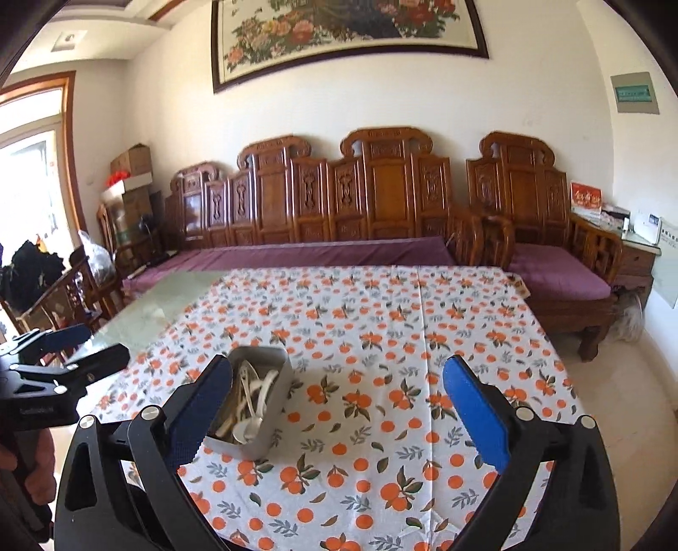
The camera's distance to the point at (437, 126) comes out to 120 cm.
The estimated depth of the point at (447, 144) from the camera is 123 cm.
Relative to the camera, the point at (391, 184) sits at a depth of 135 cm.
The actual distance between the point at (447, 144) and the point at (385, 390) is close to 139 cm.
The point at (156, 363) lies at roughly 51 cm from the camera.
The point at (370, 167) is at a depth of 135 cm.
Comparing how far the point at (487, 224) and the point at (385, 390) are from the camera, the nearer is the point at (385, 390).
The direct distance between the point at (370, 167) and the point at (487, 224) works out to 74 cm.
